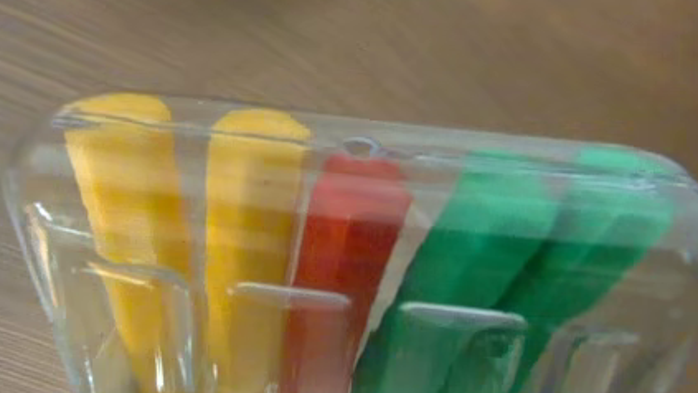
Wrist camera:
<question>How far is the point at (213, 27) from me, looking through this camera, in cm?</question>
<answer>It's about 21.4 centimeters away.</answer>
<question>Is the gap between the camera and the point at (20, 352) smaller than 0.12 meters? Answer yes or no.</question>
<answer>no</answer>
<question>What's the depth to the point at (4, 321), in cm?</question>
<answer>Roughly 22.5 centimeters from the viewpoint.</answer>
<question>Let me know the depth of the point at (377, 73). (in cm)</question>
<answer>Estimated at 22.8 centimeters.</answer>
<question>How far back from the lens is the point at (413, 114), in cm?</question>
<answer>The depth is 23.3 centimeters.</answer>
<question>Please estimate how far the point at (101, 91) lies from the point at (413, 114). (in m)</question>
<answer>It comes to 0.131 meters.</answer>
